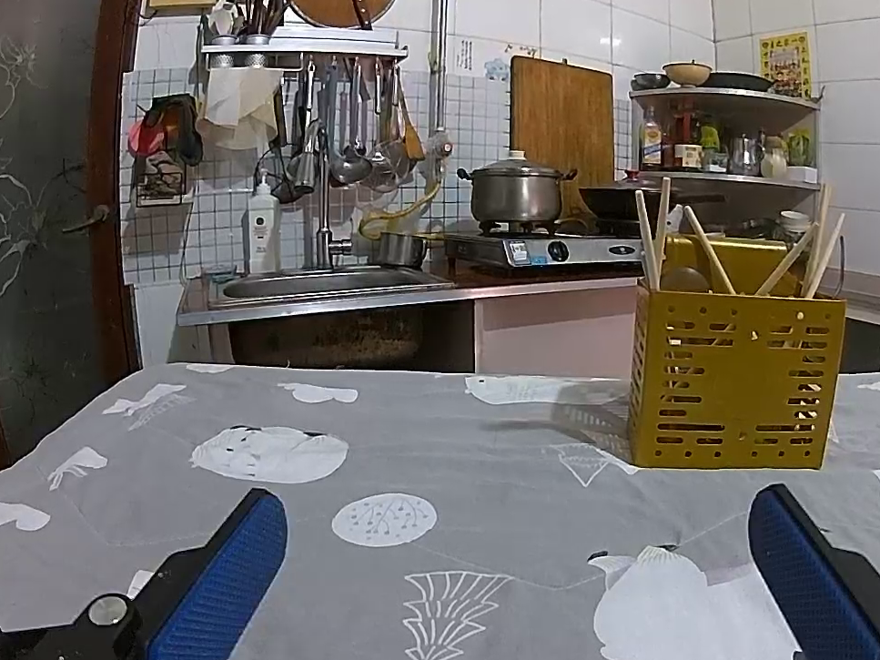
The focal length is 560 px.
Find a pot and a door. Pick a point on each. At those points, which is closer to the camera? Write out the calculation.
Pot: at (519, 193), depth: about 143.0 cm
Door: at (41, 183), depth: about 110.9 cm
Depths: 110.9 < 143.0
Answer: door
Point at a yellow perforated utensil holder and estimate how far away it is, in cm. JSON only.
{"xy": [735, 380], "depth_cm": 37.8}
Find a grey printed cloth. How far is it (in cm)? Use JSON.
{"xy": [442, 484], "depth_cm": 36.2}
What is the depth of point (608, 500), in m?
0.348
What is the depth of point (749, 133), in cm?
201.1
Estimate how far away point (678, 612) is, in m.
0.239
